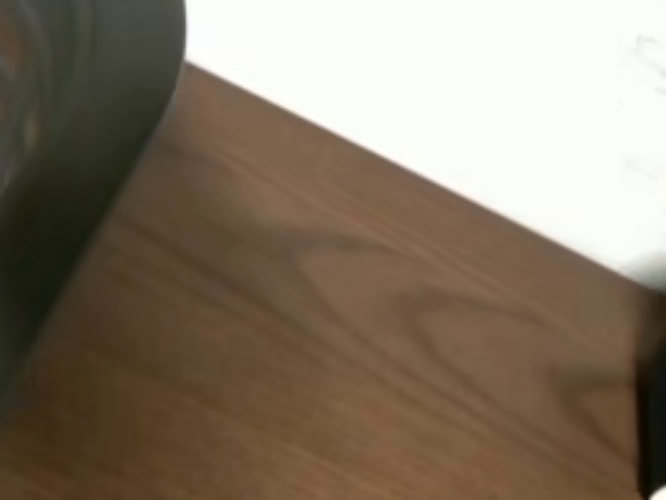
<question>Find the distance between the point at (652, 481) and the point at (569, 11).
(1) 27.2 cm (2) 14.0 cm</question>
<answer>1</answer>
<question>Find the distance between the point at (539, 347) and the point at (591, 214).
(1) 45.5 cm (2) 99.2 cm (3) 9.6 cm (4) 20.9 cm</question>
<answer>3</answer>
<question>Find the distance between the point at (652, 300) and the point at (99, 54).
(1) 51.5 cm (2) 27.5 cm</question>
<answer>1</answer>
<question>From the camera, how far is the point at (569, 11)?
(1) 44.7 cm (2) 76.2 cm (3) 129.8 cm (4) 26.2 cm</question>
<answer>1</answer>
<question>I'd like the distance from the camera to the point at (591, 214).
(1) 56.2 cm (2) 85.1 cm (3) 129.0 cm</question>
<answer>1</answer>
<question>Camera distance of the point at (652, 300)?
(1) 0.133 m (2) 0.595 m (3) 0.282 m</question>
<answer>2</answer>
